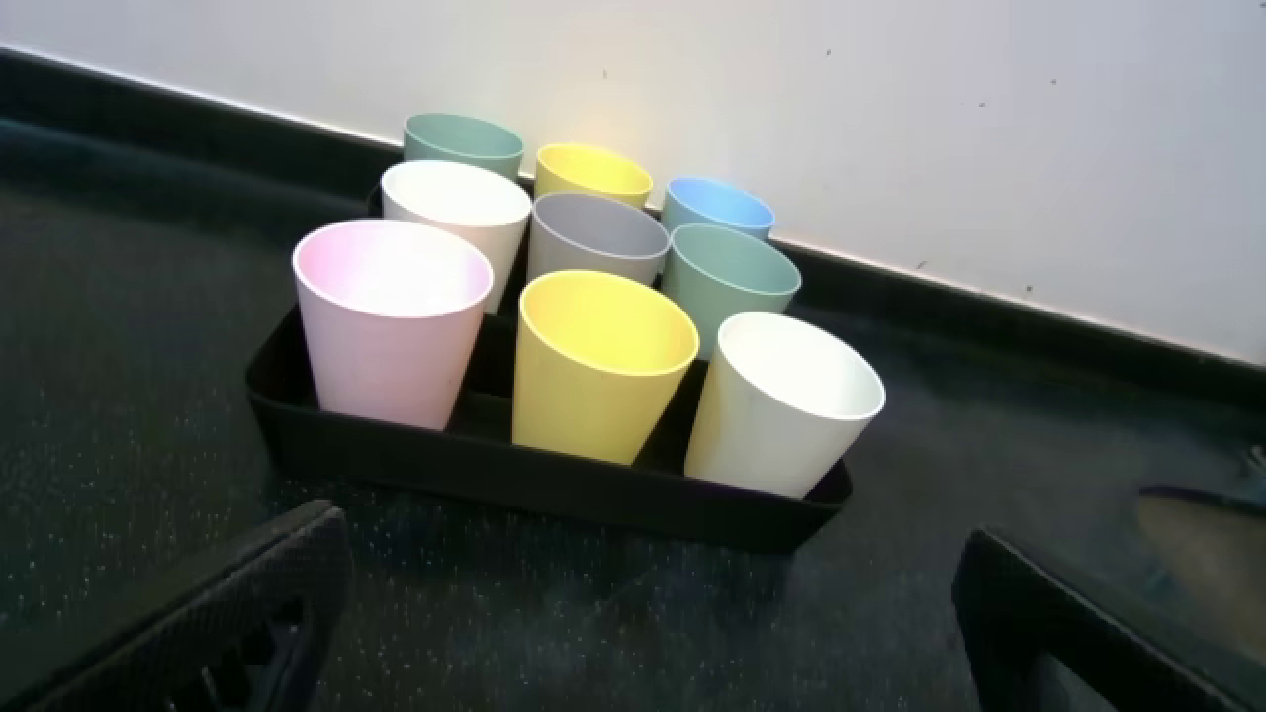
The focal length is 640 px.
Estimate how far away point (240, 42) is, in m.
0.518
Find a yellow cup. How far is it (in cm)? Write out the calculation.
Location: (608, 337)
Edge pixels: (585, 456), (618, 277)
Size in pixels = sqrt((618 - 585)^2 + (456 - 277)^2) = 182 px
Real size: about 9.0 cm
Distance from the camera = focal length * real size / size in pixels = 640 * 9.0 / 182 = 31.6 cm
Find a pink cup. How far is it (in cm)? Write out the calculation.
Location: (392, 279)
Edge pixels: (368, 415), (401, 222)
Size in pixels = sqrt((401 - 368)^2 + (415 - 222)^2) = 196 px
Real size: about 9.1 cm
Distance from the camera = focal length * real size / size in pixels = 640 * 9.1 / 196 = 29.7 cm
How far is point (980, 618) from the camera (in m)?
0.084
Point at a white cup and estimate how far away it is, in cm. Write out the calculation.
Location: (806, 414)
Edge pixels: (705, 388), (862, 428)
Size in pixels = sqrt((862 - 705)^2 + (428 - 388)^2) = 162 px
Real size: about 7.2 cm
Distance from the camera = focal length * real size / size in pixels = 640 * 7.2 / 162 = 28.4 cm
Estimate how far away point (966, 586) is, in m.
0.089
